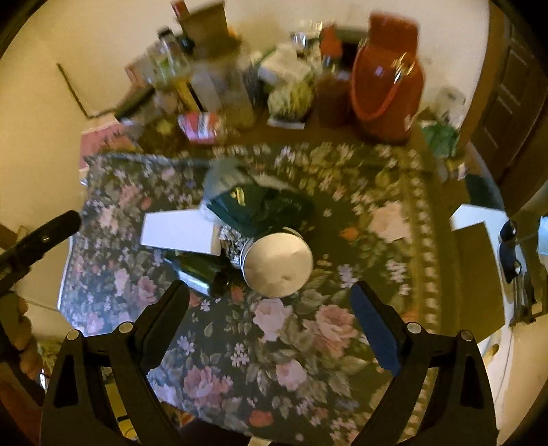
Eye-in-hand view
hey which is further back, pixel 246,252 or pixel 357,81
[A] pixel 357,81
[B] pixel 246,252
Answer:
[A] pixel 357,81
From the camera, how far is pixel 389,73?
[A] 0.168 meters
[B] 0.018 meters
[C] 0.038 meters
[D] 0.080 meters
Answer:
[A] 0.168 meters
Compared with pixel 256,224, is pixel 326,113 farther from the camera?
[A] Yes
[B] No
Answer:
[A] Yes
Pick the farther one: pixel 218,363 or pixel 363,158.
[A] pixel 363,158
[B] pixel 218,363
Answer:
[A] pixel 363,158
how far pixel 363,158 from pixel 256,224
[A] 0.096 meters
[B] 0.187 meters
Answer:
[B] 0.187 meters
